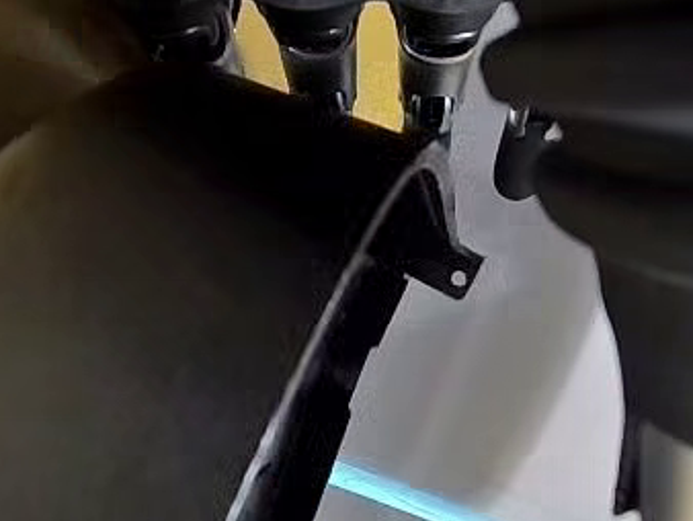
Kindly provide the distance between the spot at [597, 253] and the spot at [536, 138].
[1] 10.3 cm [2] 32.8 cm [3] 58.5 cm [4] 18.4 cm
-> 1
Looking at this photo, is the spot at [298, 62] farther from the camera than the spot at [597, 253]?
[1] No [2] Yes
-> 2
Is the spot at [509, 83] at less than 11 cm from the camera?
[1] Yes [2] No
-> 1
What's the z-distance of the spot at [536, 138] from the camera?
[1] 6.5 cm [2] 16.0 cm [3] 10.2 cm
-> 2
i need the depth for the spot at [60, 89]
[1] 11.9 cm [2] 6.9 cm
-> 1
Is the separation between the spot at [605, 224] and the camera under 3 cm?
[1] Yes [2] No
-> 2
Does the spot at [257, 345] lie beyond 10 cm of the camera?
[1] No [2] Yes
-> 1
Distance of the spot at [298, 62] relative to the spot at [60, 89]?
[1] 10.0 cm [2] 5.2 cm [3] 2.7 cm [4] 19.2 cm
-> 2
